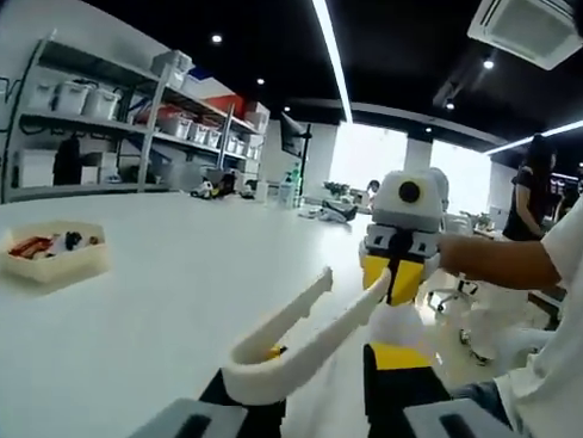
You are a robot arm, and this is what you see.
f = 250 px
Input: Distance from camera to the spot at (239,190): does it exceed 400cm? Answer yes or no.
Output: no
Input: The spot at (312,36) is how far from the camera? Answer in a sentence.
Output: The scene depth at the spot at (312,36) is 279cm.
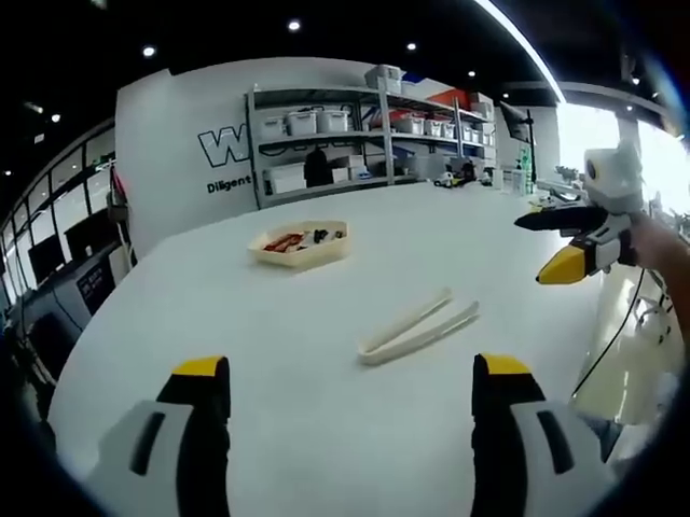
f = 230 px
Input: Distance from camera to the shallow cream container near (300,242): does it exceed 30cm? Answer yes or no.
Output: yes
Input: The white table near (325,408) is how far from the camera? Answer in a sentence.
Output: The scene depth at the white table near (325,408) is 15cm.
